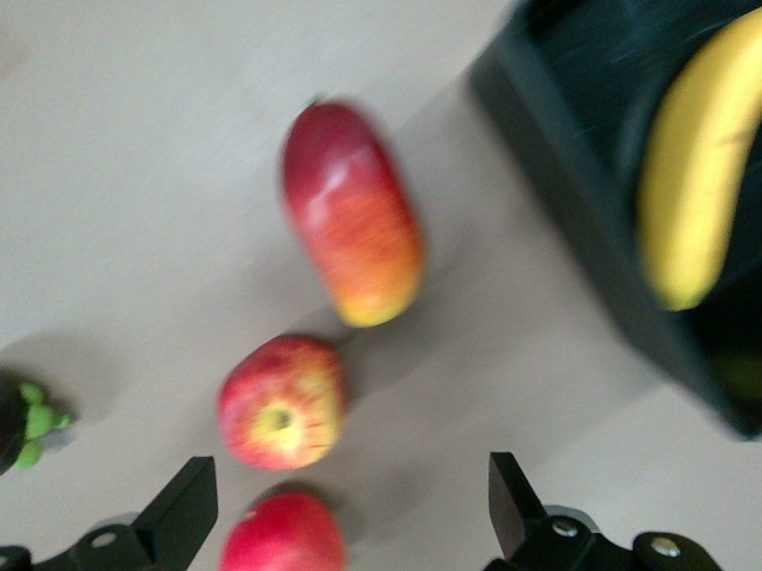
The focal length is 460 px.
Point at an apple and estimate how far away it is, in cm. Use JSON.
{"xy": [281, 405], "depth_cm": 23.7}
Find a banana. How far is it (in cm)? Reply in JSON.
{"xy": [707, 119], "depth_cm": 25.3}
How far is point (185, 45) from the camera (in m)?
0.24
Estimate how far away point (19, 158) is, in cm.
24.8
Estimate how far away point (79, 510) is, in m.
0.31
